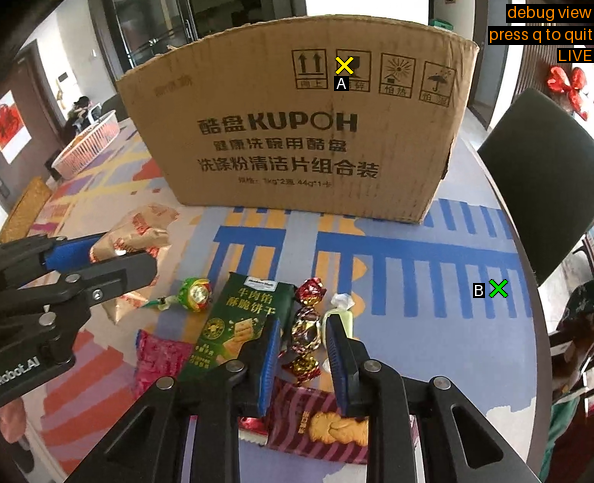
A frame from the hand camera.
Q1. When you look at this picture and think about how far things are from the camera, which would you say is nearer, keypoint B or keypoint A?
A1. keypoint A

